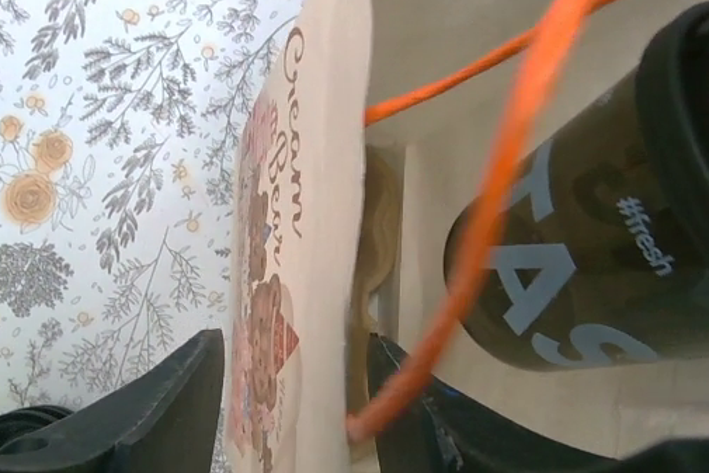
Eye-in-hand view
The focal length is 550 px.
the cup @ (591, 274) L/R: Right.
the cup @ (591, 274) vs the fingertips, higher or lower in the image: Higher.
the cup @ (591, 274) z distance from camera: 0.133 meters.
